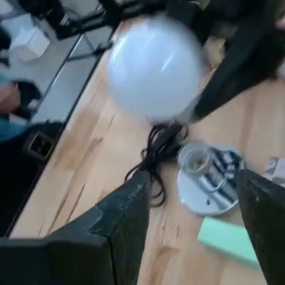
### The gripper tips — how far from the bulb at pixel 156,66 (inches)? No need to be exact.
3 inches

